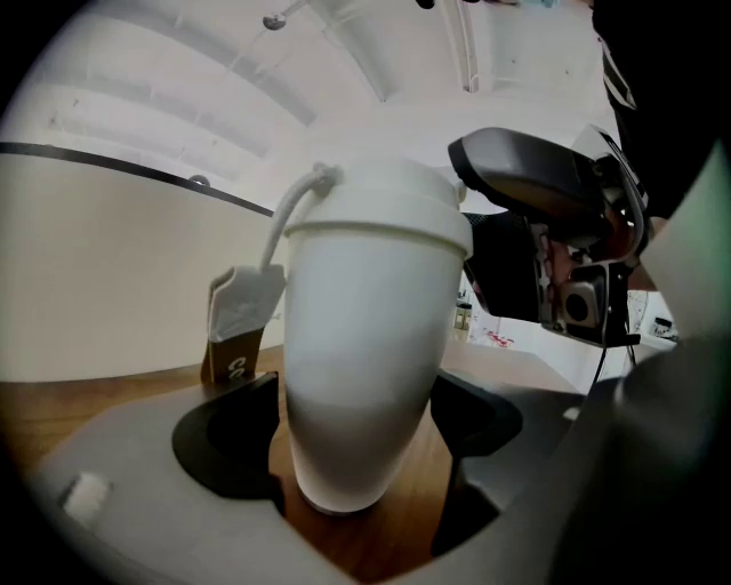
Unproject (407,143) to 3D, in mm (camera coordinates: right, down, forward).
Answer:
(529, -1741, 1644)

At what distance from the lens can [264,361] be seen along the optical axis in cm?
25.8

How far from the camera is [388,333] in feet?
0.216

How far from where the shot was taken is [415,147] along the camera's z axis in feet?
5.253

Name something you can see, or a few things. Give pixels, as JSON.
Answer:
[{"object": "small packet", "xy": [240, 327]}]

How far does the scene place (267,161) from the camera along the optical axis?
119.31 inches

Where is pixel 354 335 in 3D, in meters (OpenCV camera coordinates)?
(-0.003, 0.017, 0.065)

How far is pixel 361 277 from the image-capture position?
6.2cm

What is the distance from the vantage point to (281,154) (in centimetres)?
280.3

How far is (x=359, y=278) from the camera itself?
0.062 metres

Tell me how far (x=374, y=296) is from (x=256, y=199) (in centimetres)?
440.2

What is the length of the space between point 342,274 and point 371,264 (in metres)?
0.012

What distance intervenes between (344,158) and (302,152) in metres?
1.118

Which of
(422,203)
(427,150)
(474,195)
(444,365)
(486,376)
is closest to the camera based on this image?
(422,203)

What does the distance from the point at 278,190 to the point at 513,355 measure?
378.2 centimetres

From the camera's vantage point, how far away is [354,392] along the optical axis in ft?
0.222

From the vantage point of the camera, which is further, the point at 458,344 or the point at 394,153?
the point at 394,153

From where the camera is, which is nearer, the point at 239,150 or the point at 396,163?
the point at 396,163
